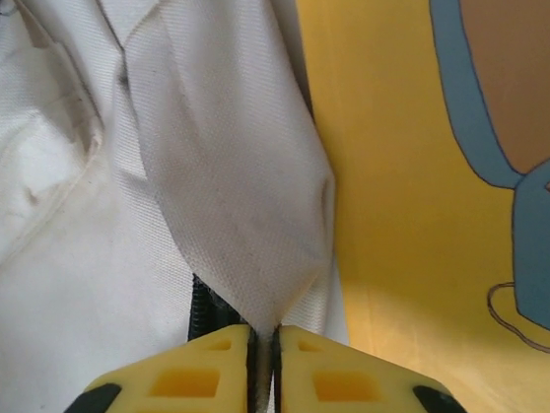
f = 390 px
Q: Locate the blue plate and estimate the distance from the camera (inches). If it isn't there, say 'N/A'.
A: N/A
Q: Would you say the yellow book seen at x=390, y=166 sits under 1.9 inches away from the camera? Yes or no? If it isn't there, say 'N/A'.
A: no
